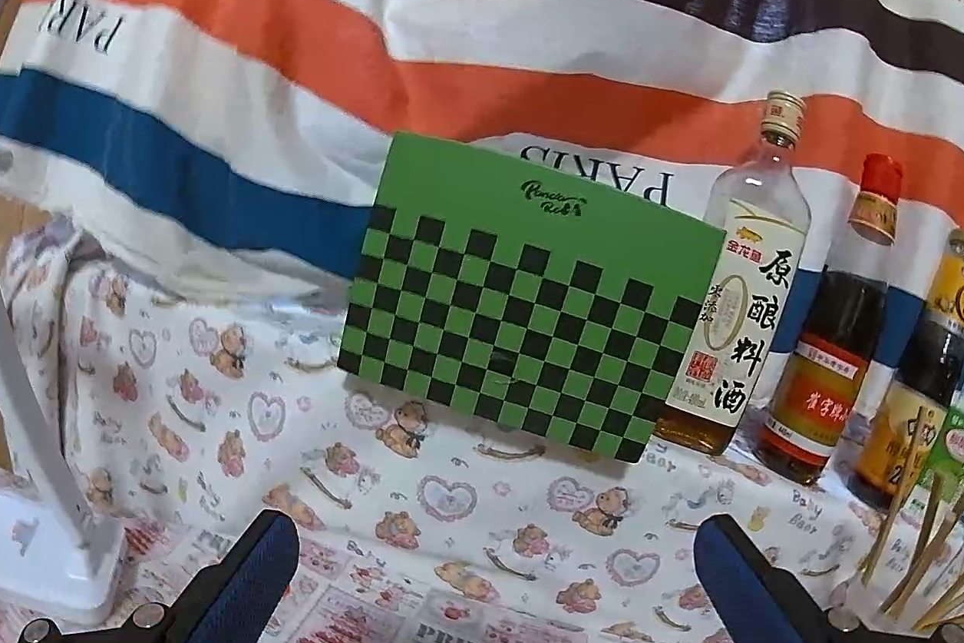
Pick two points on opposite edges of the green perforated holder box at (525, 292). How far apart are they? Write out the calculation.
True size ≈ 13.0 cm
Edges: (485, 418), (563, 174)
Size in pixels = √((563 - 485)² + (418 - 174)²) = 256 px
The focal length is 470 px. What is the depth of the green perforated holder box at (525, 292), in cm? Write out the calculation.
Depth = focal length · true size / size in pixels = 470 · 13.0 / 256 = 23.9 cm
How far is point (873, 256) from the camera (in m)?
0.250
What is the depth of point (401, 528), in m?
0.296
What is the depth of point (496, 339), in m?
0.235
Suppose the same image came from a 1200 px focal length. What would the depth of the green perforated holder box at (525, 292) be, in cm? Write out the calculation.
Depth = focal length · true size / size in pixels = 1200 · 13.0 / 256 = 60.9 cm
